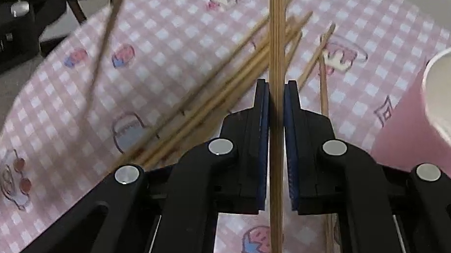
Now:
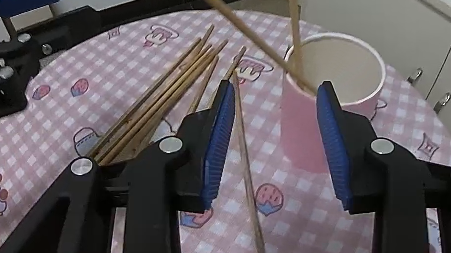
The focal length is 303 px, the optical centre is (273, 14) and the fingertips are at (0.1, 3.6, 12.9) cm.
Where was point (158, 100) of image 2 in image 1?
[225, 87]
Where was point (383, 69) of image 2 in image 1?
out of view
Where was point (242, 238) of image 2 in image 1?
out of view
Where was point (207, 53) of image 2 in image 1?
[288, 28]
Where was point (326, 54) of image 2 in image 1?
out of view
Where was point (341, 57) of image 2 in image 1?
out of view
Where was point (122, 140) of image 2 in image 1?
[177, 136]
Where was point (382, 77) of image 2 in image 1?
out of view
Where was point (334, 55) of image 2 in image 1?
out of view
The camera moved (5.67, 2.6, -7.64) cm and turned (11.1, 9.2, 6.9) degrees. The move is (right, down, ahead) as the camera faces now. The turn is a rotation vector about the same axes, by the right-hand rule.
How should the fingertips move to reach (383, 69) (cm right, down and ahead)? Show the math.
In image 1: out of view, so can't triangulate
Depth ≈ 22.2 cm
Right of the camera ≈ 8.5 cm
Down from the camera ≈ 4.3 cm
Offset = (right, down, depth) - fingertips = (8.5, 4.3, 22.2) - (0.1, 3.6, 12.9) = (8.4, 0.7, 9.3) cm
Between the fingers? no
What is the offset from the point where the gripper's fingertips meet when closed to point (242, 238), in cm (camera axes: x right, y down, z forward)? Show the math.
In image 1: out of view, so can't triangulate
Depth ≈ 20.0 cm
Right of the camera ≈ -2.6 cm
Down from the camera ≈ 18.7 cm
Offset = (right, down, depth) - fingertips = (-2.6, 18.7, 20.0) - (0.1, 3.6, 12.9) = (-2.7, 15.1, 7.1) cm
Between the fingers? no
